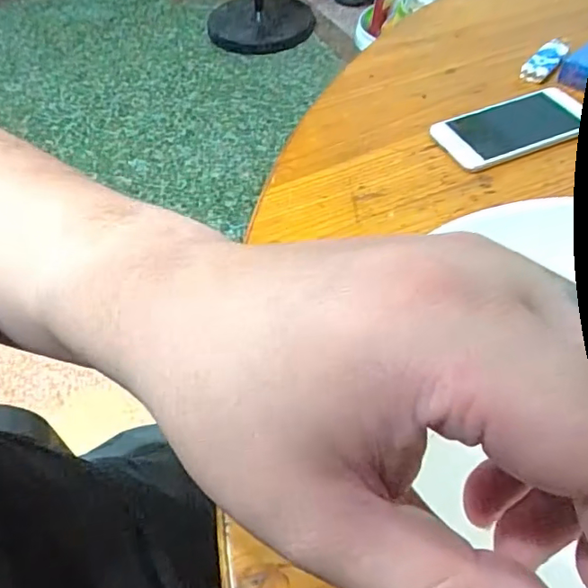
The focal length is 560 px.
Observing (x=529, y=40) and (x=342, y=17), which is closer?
(x=529, y=40)

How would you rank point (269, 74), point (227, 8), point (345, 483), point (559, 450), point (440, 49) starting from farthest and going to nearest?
point (227, 8)
point (269, 74)
point (440, 49)
point (345, 483)
point (559, 450)

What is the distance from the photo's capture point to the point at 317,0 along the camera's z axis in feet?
7.16

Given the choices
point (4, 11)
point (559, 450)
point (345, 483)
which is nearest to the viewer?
point (559, 450)

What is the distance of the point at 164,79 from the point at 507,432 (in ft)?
6.96

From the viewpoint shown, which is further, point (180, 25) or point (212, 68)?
point (180, 25)

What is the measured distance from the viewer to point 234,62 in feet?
6.54

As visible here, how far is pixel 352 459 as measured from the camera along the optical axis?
11.3cm

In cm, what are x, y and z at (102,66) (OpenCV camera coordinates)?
(-70.9, -83.9, 205.6)

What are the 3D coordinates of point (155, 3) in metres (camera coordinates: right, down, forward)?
(-0.571, -1.204, 2.303)

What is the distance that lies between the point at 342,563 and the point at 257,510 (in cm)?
2.2

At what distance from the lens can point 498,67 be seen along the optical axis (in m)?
0.55

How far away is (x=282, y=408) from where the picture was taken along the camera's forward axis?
115mm

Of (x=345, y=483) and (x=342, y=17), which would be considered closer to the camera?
(x=345, y=483)

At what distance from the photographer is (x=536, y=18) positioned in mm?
598

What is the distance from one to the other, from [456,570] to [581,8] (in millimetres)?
661

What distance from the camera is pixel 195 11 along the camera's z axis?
218.8 cm

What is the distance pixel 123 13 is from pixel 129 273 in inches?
102.32

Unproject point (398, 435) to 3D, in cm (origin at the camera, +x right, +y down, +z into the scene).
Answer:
(2.0, 2.7, 10.7)

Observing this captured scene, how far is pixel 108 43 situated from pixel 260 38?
60.5 centimetres

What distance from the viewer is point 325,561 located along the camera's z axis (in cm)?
12.3

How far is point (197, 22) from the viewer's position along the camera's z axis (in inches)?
86.33

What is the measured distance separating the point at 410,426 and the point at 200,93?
6.707 ft
